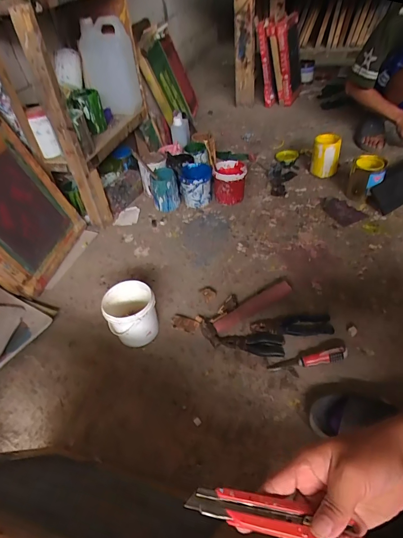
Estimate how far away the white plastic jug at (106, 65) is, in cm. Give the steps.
Opposite edges: (100, 16), (118, 114)
True span parallel to the image plane: about 36.2 cm
Apparent span = sqrt((118 - 100)^2 + (114 - 16)^2) = 100 px
Focal length: about 340 px
Distance from the camera = focal length * true span / apparent span = 340 * 36.2 / 100 = 123.1 cm
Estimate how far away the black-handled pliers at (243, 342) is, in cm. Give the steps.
Opposite edges: (200, 330), (284, 349)
True span parallel to the image plane: about 20.5 cm
Apparent span = sqrt((284 - 200)^2 + (349 - 330)^2) = 86 px
Distance from the camera = focal length * true span / apparent span = 340 * 20.5 / 86 = 81.0 cm
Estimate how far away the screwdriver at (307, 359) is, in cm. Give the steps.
Opposite edges: (268, 370), (347, 352)
True span parallel to the image plane: about 18.1 cm
Apparent span = sqrt((347 - 268)^2 + (370 - 352)^2) = 81 px
Distance from the camera = focal length * true span / apparent span = 340 * 18.1 / 81 = 76.0 cm
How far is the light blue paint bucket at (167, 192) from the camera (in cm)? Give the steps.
Opposite edges: (160, 167), (169, 212)
True span parallel to the image plane: about 17.1 cm
Apparent span = sqrt((169 - 160)^2 + (212 - 167)^2) = 46 px
Distance from the camera = focal length * true span / apparent span = 340 * 17.1 / 46 = 126.4 cm
